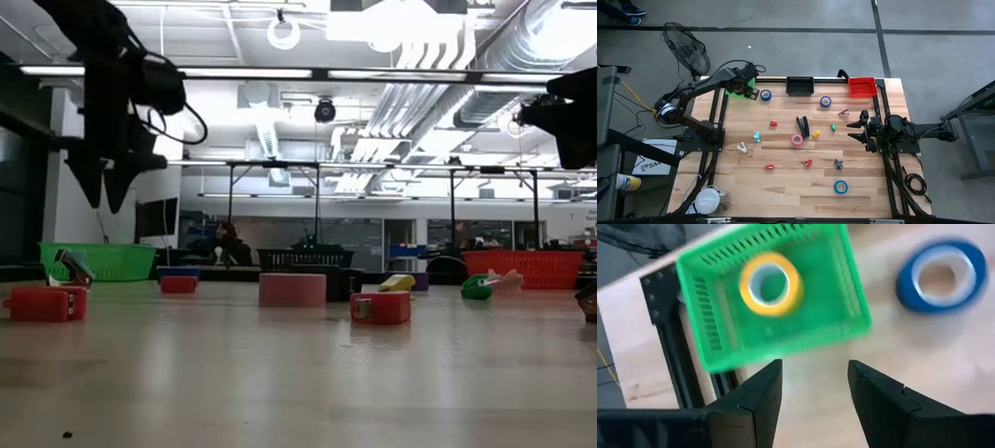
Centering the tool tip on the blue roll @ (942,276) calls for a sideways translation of 12.2 centimeters right.
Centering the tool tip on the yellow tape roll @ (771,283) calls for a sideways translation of 3.9 centimeters left.
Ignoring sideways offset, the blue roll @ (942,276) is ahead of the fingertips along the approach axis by 9.5 centimeters.
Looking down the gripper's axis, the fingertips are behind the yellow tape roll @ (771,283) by 12.9 centimeters.
